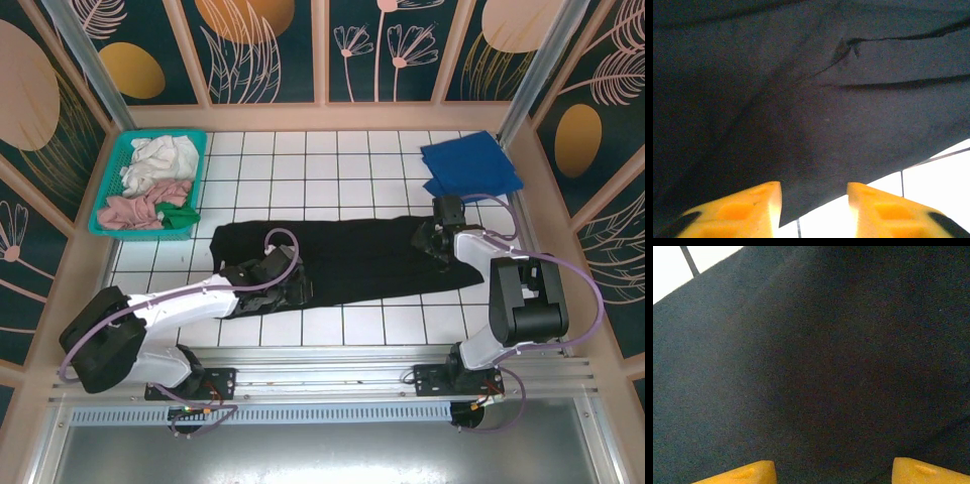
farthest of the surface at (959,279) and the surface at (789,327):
The surface at (789,327)
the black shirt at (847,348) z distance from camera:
0.10 metres
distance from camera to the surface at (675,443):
0.13 metres
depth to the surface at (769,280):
0.12 metres
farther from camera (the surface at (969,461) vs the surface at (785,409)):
The surface at (785,409)
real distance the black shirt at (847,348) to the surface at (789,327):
0.03 metres
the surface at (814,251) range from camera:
0.10 metres
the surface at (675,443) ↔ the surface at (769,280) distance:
0.09 metres
